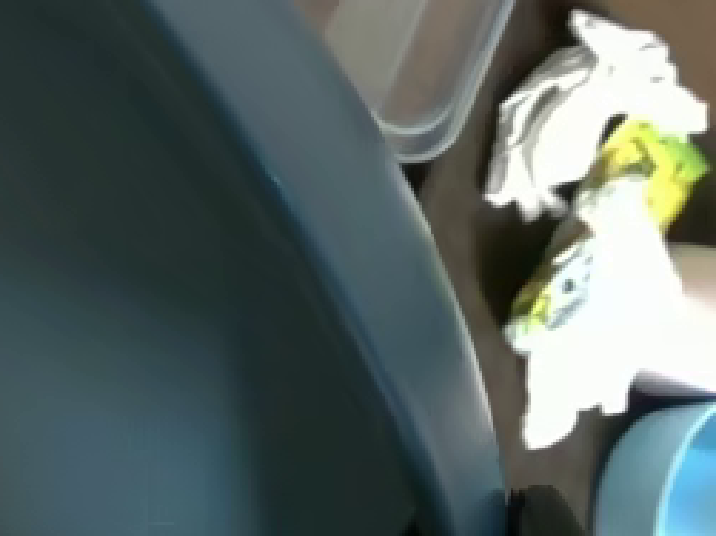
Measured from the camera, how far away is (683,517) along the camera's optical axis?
399 millimetres

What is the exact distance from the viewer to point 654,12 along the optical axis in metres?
0.451

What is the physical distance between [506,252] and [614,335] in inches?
2.22

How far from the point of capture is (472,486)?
0.231 ft

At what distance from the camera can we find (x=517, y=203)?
381 millimetres

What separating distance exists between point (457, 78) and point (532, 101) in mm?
129

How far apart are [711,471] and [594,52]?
195 millimetres

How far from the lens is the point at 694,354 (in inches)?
15.69

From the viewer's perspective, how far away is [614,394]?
15.54 inches

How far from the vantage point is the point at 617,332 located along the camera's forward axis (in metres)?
0.372

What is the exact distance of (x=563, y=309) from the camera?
35.0 centimetres

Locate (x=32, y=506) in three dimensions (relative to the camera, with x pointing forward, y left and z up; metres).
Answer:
(0.135, 0.043, -0.032)

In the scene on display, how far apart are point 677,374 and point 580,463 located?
0.059 meters

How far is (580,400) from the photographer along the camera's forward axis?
1.287ft

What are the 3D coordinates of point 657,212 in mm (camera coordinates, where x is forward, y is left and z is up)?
(425, -142, 26)

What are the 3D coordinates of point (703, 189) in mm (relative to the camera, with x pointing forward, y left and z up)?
(469, -182, 41)
